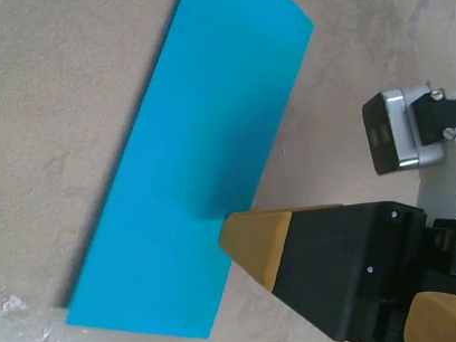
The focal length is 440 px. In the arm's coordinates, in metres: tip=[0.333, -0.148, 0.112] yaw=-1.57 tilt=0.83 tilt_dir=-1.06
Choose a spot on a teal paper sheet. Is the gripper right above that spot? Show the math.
Teal paper sheet: at (153, 276)
Going straight down, the gripper lands at: (11, 229)
Error right in the picture ≈ 0.068 m
Error up in the picture ≈ -0.034 m
Picture right, in the arm's axes = (cos(yaw), sin(yaw)) = (cos(-1.57), sin(-1.57)) = (0.001, -1.000)
Picture up, in the arm's axes = (-sin(yaw), cos(yaw)) = (1.000, 0.001)
Move = error right × picture right + error up × picture up = 0.068 × (0.001, -1.000) + (-0.034) × (1.000, 0.001) = (-0.034, -0.068) m
New position = tip + move = (0.333, -0.148) + (-0.034, -0.068) = (0.299, -0.216) m
Distance to move = √((-0.034)² + (-0.068)²) = 0.076 m
Lined up (within 0.02 m)? 0.076 ≥ 0.02, so no
